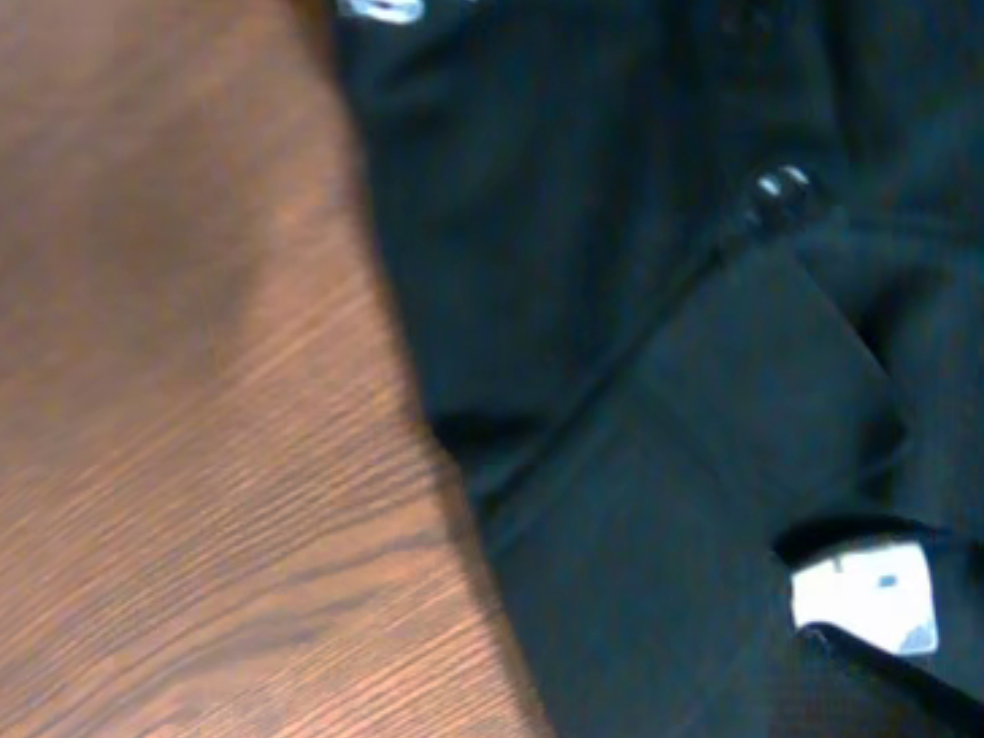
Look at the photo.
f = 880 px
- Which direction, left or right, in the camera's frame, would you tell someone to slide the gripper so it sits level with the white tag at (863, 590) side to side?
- right
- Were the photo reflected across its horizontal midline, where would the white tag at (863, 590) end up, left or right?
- right
